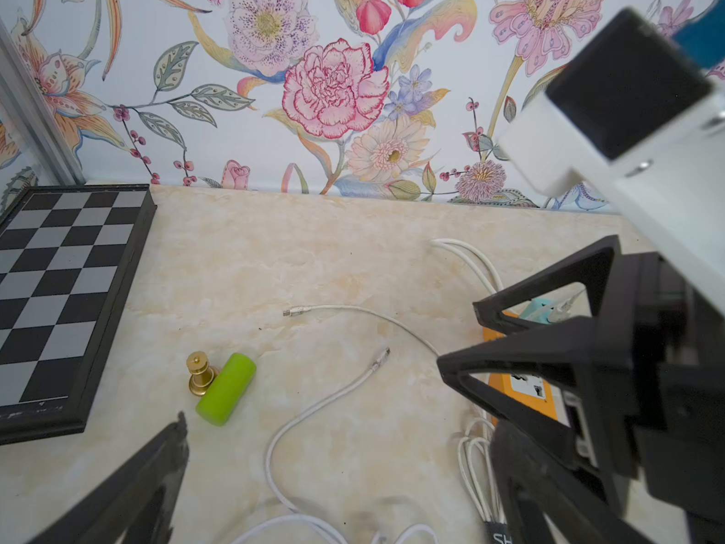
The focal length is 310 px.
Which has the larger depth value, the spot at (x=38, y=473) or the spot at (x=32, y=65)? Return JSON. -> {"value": "spot at (x=32, y=65)"}
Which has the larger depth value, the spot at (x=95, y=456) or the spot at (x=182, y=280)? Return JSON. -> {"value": "spot at (x=182, y=280)"}
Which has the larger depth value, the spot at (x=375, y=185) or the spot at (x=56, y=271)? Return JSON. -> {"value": "spot at (x=375, y=185)"}
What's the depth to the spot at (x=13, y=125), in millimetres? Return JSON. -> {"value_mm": 402}
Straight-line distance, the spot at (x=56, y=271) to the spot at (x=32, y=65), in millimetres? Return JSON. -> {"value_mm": 301}
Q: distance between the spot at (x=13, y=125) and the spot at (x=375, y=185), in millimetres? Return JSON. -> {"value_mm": 554}
